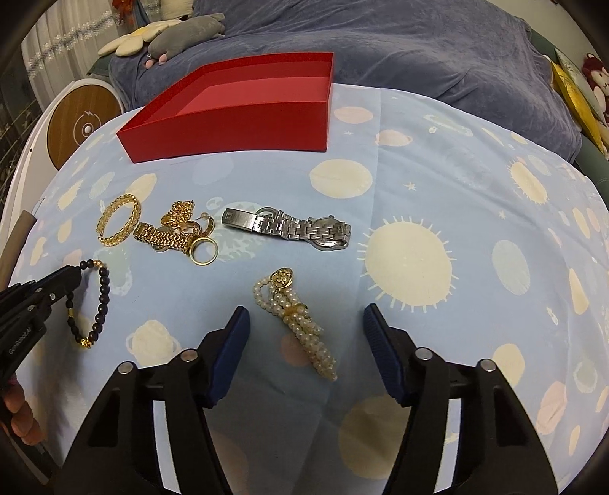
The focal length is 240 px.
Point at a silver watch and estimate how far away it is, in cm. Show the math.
Location: (328, 234)
Edge pixels: (222, 218), (350, 236)
Size in pixels = √((350 - 222)² + (236 - 218)²) = 129 px
True size ≈ 8.6 cm
Distance = focal length × true size / size in pixels = 240 × 8.6 / 129 = 16.0 cm
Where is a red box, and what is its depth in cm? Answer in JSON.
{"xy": [246, 109], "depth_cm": 16.6}
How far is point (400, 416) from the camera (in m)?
0.09
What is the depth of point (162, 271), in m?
0.14
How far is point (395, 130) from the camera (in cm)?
21.6
